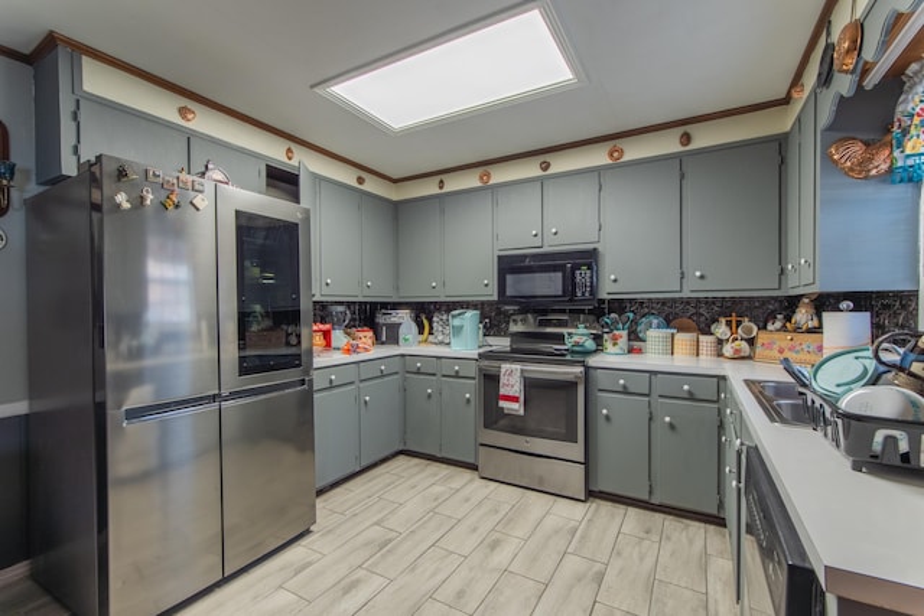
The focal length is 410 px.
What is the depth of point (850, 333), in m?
1.835
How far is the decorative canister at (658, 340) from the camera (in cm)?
276.0
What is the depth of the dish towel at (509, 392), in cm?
275.8
